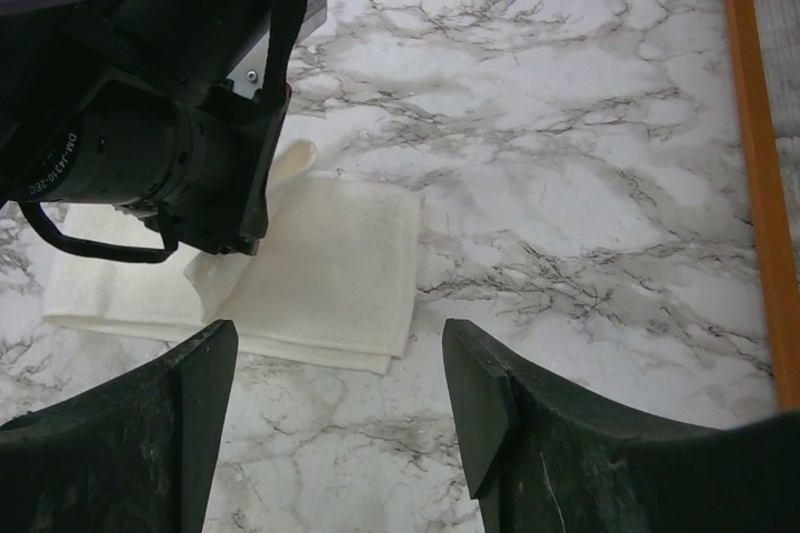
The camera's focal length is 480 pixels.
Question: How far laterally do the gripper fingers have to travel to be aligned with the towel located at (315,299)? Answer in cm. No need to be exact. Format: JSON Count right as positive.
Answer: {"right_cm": -3}

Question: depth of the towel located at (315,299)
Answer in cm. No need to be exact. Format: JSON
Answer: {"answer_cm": 40}

